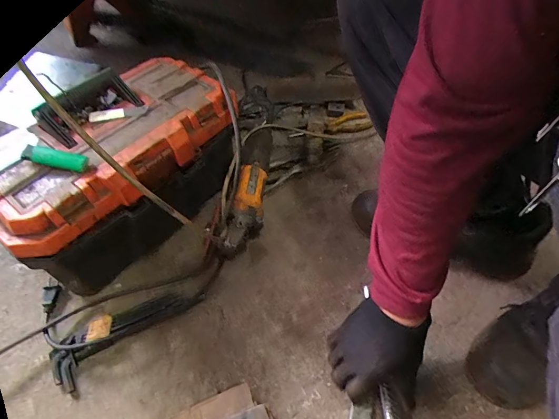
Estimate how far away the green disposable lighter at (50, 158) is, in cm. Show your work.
Edges: (22, 151), (88, 166)
True size ≈ 8.7 cm
Size in pixels = √((88 - 22)² + (166 - 151)²) = 68 px
Focal length ≈ 360 px
Distance from the camera = focal length × true size / size in pixels = 360 × 8.7 / 68 = 46.1 cm
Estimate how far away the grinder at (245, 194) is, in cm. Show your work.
Edges: (265, 128), (235, 255)
True size ≈ 24.4 cm
Size in pixels = √((265 - 235)² + (255 - 128)²) = 130 px
Distance from the camera = focal length × true size / size in pixels = 360 × 24.4 / 130 = 67.6 cm
